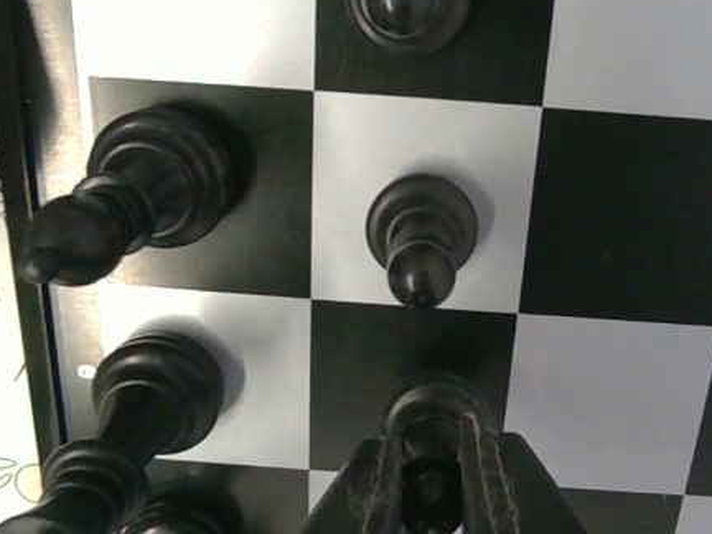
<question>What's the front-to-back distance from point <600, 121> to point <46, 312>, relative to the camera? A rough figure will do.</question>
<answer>2 cm</answer>
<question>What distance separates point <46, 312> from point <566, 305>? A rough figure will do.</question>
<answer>8 cm</answer>
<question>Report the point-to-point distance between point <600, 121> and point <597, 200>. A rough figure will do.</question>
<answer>1 cm</answer>
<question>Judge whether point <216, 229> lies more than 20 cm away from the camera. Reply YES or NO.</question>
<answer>NO</answer>
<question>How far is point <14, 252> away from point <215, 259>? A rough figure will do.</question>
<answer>3 cm</answer>
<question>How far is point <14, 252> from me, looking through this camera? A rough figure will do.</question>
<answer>11 cm</answer>
